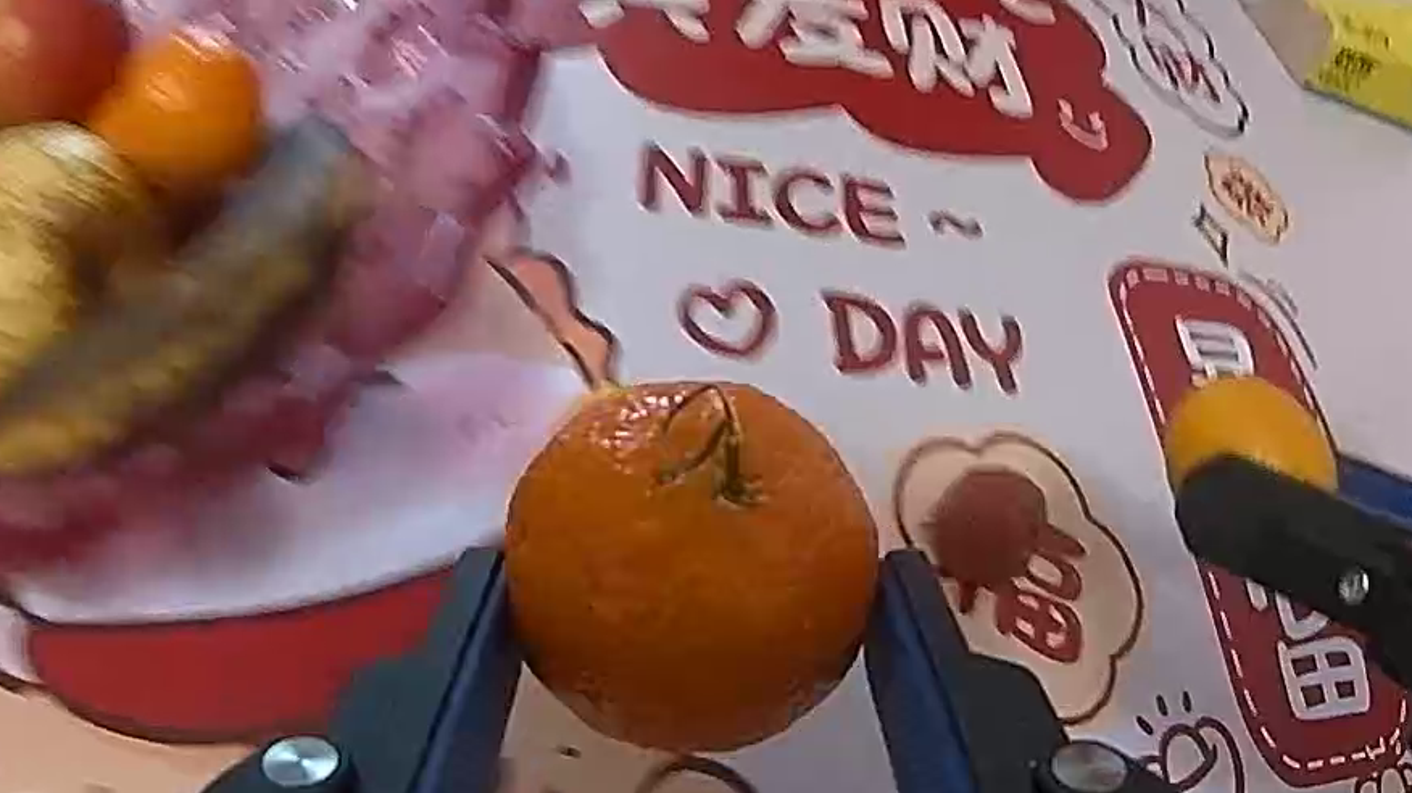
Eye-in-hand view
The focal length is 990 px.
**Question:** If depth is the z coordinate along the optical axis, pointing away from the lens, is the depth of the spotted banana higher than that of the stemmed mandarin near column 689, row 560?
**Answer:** Yes.

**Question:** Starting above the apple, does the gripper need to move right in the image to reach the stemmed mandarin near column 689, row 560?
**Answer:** Yes.

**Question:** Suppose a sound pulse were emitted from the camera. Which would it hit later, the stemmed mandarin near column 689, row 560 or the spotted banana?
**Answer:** The spotted banana.

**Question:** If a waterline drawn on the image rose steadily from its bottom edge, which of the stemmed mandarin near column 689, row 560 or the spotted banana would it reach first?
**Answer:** The stemmed mandarin.

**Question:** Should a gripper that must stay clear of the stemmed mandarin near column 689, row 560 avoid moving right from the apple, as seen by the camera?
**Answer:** Yes.

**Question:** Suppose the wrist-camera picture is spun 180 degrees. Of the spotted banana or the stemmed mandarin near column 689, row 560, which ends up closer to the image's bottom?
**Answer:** The spotted banana.

